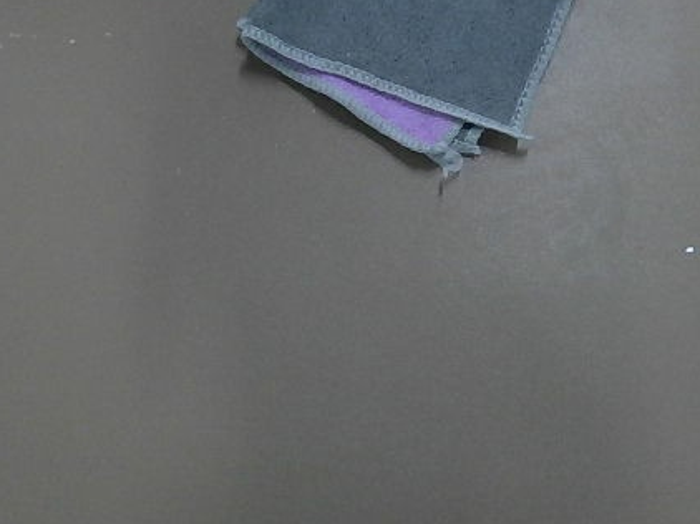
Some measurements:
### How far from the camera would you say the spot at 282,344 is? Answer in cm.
Close to 31.8 cm.

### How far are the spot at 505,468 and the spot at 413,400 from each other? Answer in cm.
Around 4.4 cm, point to point.

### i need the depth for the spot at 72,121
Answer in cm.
Estimated at 35.5 cm.

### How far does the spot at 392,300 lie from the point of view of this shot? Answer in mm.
Looks like 318 mm.

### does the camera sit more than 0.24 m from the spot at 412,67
yes

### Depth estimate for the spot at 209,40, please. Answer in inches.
Around 14.2 in.

